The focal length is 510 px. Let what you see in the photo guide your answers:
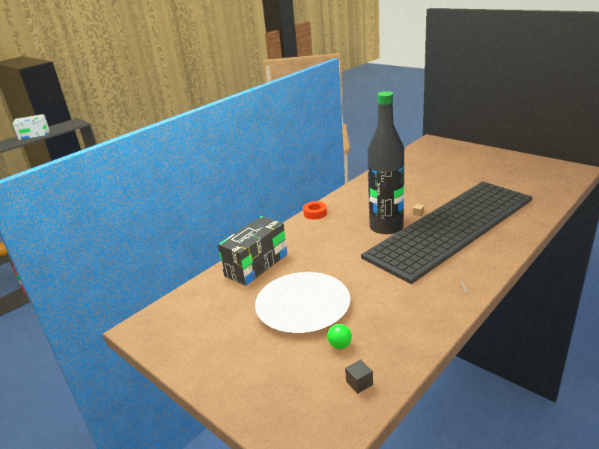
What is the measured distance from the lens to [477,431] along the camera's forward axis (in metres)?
1.66

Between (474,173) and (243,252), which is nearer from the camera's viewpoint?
(243,252)

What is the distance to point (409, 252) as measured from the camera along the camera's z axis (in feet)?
3.36

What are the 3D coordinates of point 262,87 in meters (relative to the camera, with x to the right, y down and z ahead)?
(-0.110, -0.405, 1.516)

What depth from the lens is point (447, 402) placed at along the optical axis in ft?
5.79

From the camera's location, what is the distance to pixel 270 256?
1044mm

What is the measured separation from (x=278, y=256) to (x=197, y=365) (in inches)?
12.17

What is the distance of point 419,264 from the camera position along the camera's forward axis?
98.6cm

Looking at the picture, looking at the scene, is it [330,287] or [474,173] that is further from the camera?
[474,173]

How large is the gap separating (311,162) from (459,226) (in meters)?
0.79

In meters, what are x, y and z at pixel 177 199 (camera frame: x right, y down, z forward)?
(-0.334, -0.068, 1.398)

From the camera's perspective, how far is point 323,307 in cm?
92.1

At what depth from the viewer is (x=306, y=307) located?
3.043 feet

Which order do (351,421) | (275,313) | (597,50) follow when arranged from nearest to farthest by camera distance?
(351,421)
(275,313)
(597,50)

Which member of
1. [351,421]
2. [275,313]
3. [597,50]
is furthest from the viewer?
[597,50]

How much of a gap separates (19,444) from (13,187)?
115.9cm

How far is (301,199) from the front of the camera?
5.905 ft

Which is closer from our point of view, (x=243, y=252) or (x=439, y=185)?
(x=243, y=252)

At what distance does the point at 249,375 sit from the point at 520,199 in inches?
29.43

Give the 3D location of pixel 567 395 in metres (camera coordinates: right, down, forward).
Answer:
(0.913, 0.582, 1.743)

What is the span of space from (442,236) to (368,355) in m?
0.36

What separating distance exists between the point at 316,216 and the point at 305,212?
0.03 m

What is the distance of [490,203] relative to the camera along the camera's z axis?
45.86 inches
